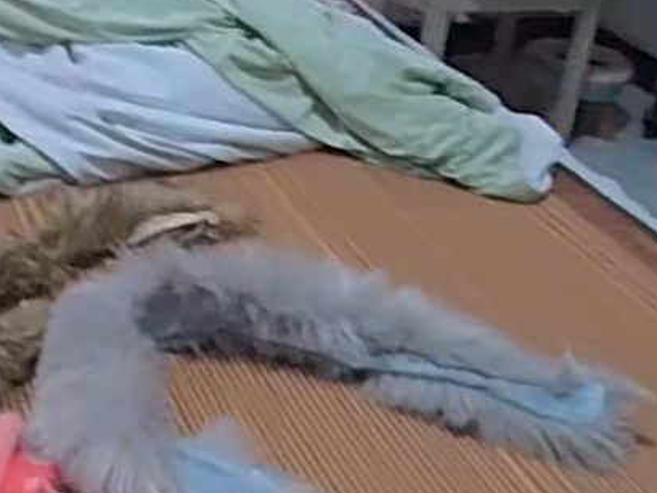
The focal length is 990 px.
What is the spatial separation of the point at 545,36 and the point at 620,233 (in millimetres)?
1732

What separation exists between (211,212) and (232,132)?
19.5 centimetres

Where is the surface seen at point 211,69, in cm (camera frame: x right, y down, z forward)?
(-13.6, -20.5, 119.5)

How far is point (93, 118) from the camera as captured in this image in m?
1.106

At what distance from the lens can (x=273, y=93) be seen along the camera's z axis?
1.194 m

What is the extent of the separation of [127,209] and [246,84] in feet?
0.970

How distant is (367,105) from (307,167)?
102mm

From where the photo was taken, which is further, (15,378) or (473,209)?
(473,209)

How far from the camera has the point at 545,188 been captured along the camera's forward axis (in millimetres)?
1157

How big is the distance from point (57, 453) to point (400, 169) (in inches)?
24.11

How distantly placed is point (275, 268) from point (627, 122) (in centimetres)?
198.4

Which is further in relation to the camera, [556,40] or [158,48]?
[556,40]

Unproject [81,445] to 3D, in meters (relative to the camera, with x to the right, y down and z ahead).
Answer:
(-0.170, 0.138, 0.683)

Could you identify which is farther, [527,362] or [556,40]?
[556,40]

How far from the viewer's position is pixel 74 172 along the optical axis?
3.508ft

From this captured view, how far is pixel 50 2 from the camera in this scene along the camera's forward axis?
1.225 m

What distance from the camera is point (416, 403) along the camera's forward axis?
2.585 ft

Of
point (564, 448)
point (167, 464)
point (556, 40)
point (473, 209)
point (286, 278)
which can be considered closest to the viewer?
point (167, 464)

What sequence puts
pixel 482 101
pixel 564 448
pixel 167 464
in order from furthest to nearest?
pixel 482 101 > pixel 564 448 > pixel 167 464

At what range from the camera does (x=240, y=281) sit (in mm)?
838

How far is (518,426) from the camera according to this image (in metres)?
0.772

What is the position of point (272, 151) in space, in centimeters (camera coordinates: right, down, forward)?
(-6.3, -10.8, 115.8)

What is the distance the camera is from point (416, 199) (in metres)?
1.139
